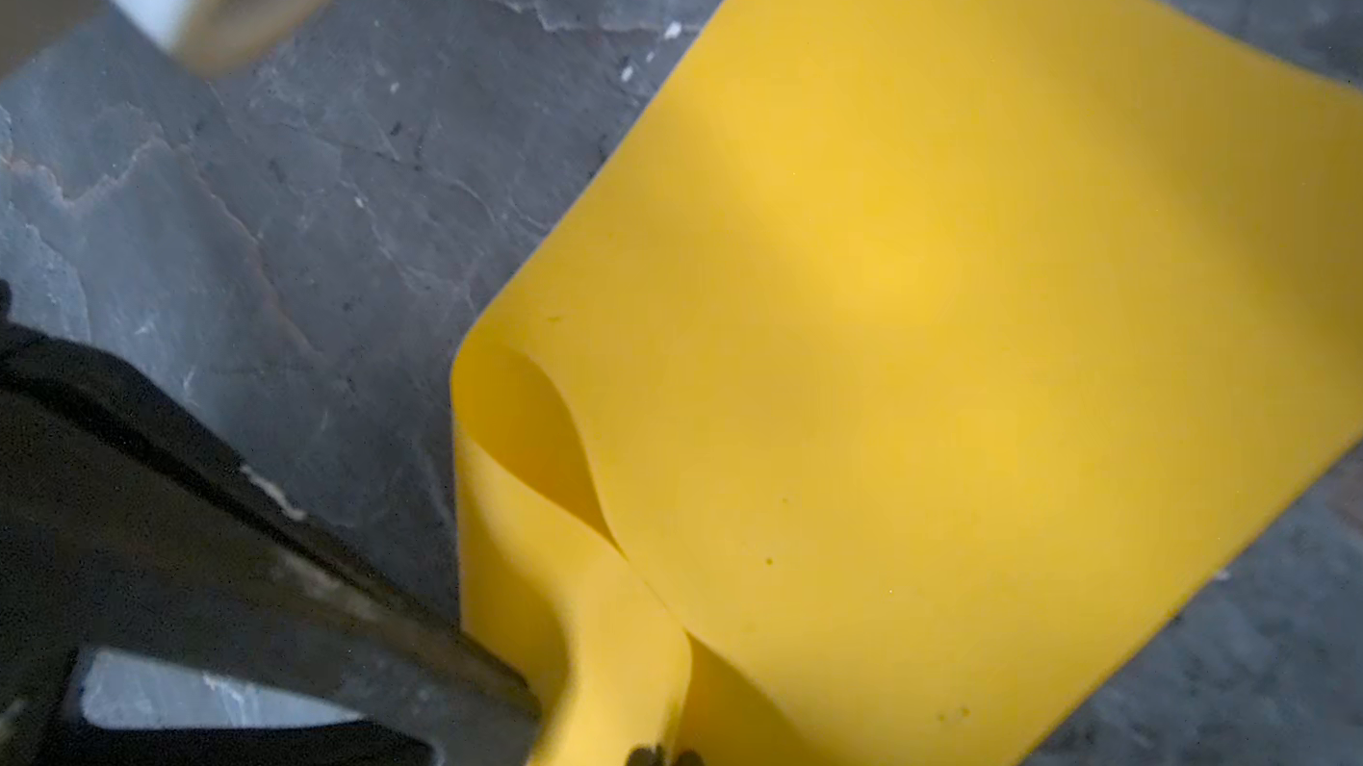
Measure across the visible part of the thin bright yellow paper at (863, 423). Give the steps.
True size ≈ 9.8 cm
Edges: (611, 159), (1105, 677)
Apparent size = √((1105 - 611)² + (677 - 159)²) = 716 px
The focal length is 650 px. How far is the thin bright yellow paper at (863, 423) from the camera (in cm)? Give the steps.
Depth = focal length × true size / apparent size = 650 × 9.8 / 716 = 8.9 cm
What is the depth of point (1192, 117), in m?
0.08
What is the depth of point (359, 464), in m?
0.13
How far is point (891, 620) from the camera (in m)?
0.09
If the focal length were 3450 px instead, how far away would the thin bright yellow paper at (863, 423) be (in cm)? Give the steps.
Depth = focal length × true size / apparent size = 3450 × 9.8 / 716 = 47.2 cm
